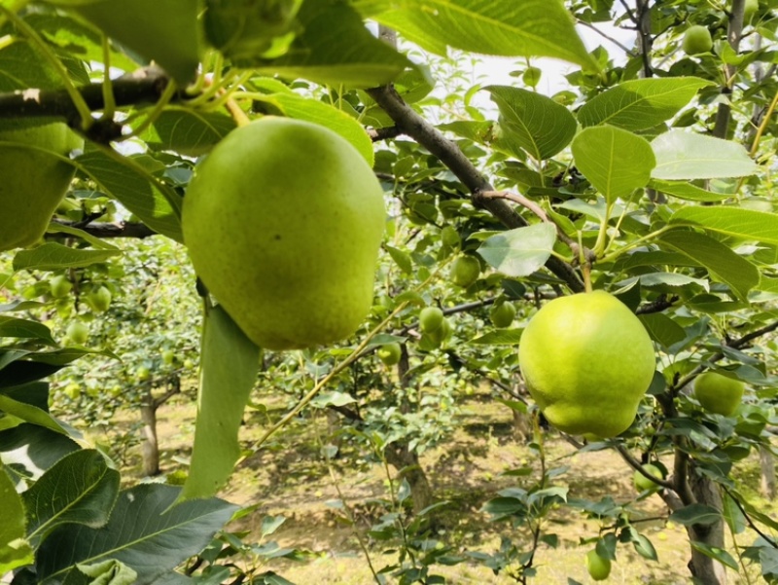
### Now find how far the large green pear at pixel [287, 232] is from the tree trunk at pixel [407, 455]. In mm, please. No need to be exact.
about 2375 mm

### Find the distance between the surface at [320, 305] and the thick tree branch at pixel [461, 169]. In mm, please. No need to be exact.
about 302 mm

### Is it more than 3000 mm from the camera to the tree trunk at pixel [407, 455]?
no

### depth from camera for the thick tree branch at pixel [461, 169]
In mm, please. No need to be exact.
about 563 mm

### The green leaf at pixel [220, 402] and the surface at [37, 338]: which is further from the camera?
the surface at [37, 338]

### Could you work out the distance between the green leaf at pixel [220, 402] and the surface at [37, 338]? In mm, please. No need to be exact.
about 307 mm

### Find the distance between the large green pear at pixel [287, 232] and the camera. In mm, please. No need to be exact.
about 277 mm

